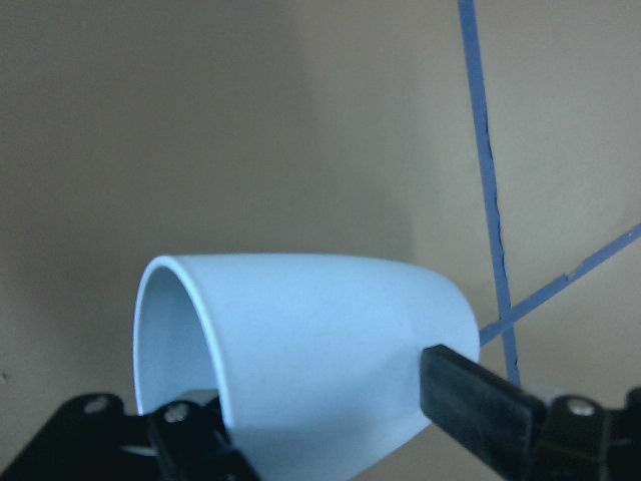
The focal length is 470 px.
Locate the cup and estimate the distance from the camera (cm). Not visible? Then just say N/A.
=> (311, 350), 11.6 centimetres
